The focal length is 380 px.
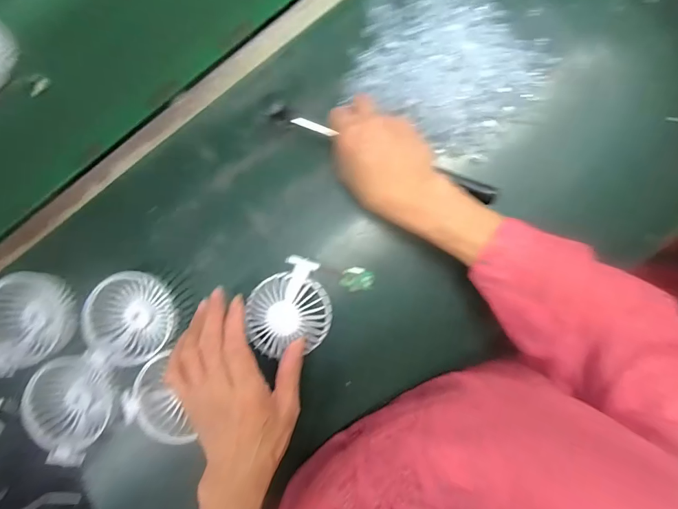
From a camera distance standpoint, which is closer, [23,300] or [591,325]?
[591,325]

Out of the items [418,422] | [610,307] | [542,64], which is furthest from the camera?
[542,64]

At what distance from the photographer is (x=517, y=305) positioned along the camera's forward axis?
0.315 m

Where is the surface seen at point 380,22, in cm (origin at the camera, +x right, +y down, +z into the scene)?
(4.4, -24.5, 40.4)

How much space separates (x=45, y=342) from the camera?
1.364 ft

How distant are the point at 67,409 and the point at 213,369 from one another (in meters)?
0.219

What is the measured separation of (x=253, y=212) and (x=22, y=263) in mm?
256

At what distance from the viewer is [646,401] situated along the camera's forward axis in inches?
9.35

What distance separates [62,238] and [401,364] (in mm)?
391

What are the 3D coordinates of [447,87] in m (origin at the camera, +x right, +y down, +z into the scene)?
(0.111, -0.171, 0.391)

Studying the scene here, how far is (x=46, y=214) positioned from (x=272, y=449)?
1.167 feet

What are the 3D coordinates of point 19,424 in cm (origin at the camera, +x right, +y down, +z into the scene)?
(-32.4, 17.3, 38.9)

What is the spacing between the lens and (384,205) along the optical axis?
34.1 centimetres

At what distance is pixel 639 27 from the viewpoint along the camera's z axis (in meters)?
0.400

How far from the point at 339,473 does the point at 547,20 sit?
48.6cm

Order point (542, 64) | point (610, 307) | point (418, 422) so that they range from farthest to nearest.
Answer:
point (542, 64)
point (418, 422)
point (610, 307)

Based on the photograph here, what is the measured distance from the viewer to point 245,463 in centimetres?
31.5

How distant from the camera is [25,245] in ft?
1.396

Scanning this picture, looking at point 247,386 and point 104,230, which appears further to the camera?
point 104,230

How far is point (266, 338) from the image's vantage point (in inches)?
14.96

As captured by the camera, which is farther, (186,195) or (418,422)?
(186,195)

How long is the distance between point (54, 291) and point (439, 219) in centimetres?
40.7

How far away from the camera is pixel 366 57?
0.405 metres
